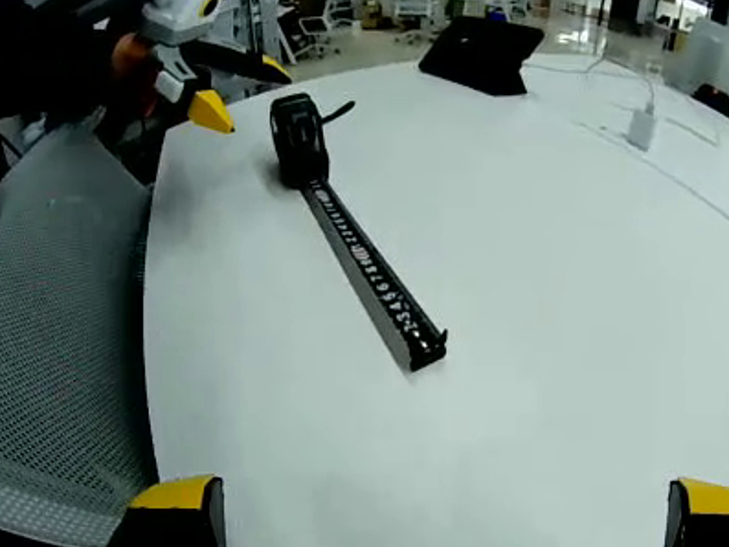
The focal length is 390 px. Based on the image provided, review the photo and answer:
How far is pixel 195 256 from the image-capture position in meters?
0.333

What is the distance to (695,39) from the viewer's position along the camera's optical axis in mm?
713

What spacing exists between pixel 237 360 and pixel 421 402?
0.122m

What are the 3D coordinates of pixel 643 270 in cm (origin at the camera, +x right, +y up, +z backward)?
(21.8, 0.4, -24.9)

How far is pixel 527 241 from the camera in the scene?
0.287 m

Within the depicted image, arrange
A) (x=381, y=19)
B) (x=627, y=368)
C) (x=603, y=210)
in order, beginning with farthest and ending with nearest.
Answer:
(x=381, y=19)
(x=603, y=210)
(x=627, y=368)

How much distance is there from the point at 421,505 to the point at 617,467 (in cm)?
10.7

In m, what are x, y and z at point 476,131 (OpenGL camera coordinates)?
(0.131, 0.177, -0.441)

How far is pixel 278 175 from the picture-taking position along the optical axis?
414 mm

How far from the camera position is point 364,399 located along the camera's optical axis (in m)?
0.211

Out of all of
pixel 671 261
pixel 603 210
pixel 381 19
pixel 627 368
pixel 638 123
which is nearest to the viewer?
pixel 627 368

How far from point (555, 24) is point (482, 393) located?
5440mm

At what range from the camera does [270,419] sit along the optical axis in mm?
209

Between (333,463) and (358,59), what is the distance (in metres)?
3.799

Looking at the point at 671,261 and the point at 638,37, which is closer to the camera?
the point at 671,261

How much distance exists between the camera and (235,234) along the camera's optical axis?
0.345m

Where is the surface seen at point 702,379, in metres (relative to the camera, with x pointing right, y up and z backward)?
(0.216, -0.069, -0.175)

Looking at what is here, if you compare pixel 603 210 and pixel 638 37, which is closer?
pixel 603 210

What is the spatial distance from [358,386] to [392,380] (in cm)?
1.9

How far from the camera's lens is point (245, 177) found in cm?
42.4

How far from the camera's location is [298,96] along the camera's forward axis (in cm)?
37.4

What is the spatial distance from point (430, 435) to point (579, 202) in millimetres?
259

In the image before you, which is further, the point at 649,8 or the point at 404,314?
the point at 649,8
